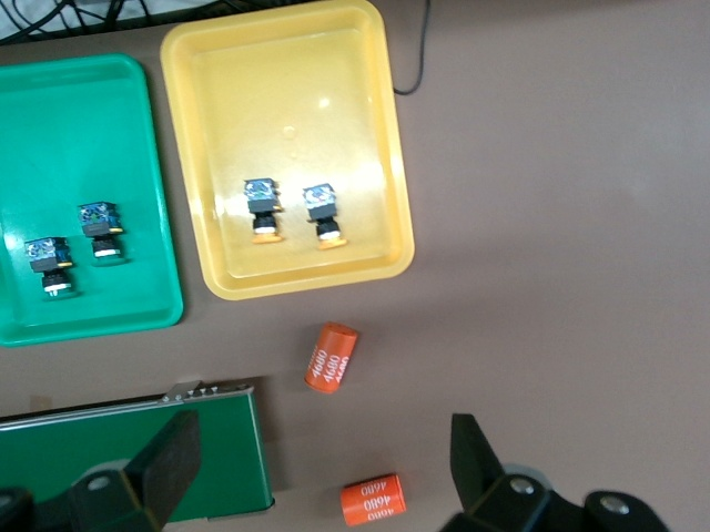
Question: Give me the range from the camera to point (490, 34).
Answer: Approximately 53.2 centimeters

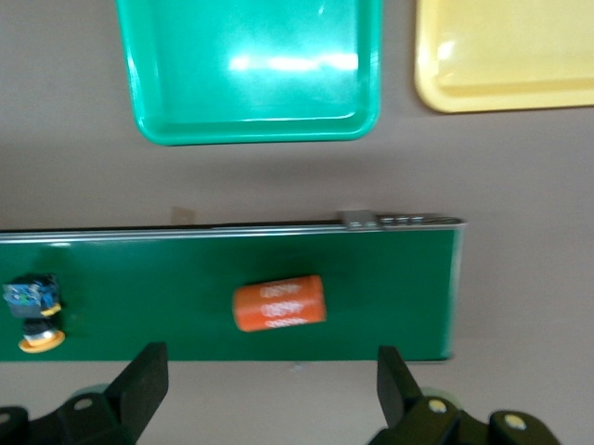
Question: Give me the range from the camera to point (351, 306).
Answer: Approximately 37.4 centimeters

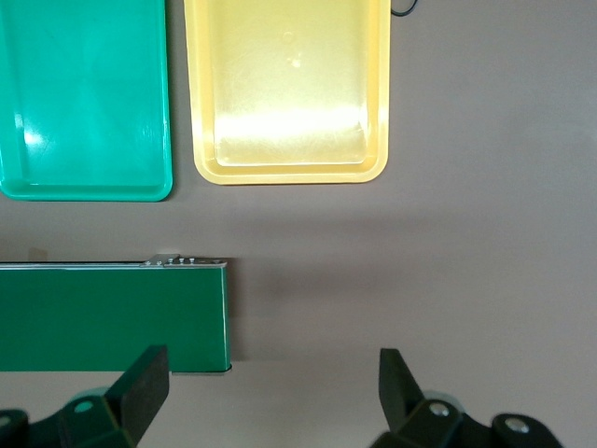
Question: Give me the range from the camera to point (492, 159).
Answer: Approximately 51.4 centimeters

